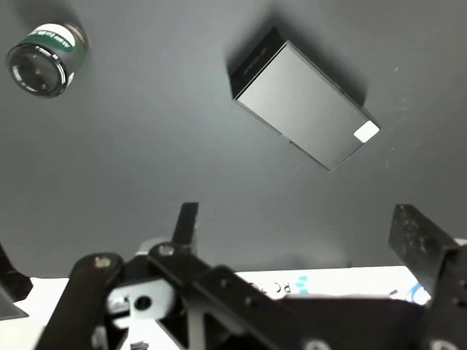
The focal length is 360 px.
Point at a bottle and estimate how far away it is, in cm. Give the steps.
Location: (46, 61)
Endpoints: (30, 33), (70, 81)
Size in the image = sqrt((70 - 30)^2 + (81 - 33)^2) = 62 px
Real size: about 6.6 cm
Distance = focal length * real size / size in the image = 360 * 6.6 / 62 = 38.3 cm
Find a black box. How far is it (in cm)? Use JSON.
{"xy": [307, 107], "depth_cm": 49.3}
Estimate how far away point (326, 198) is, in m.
0.707
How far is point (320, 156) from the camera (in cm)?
54.9
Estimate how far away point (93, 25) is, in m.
0.476
